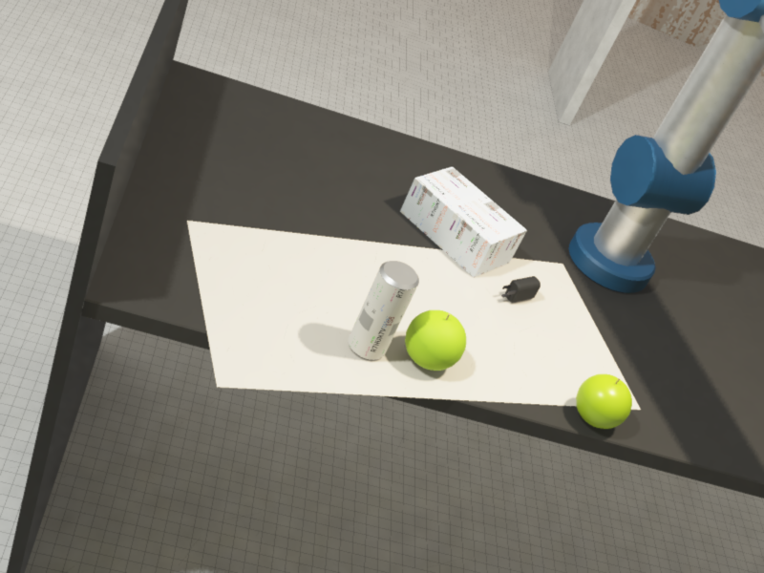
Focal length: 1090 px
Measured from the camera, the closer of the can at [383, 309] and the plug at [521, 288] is the can.
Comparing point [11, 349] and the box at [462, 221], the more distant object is point [11, 349].
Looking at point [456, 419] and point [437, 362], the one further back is point [456, 419].
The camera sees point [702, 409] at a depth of 1.59 m.
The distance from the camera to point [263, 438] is 2.20 m.
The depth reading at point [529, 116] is 3.70 m.
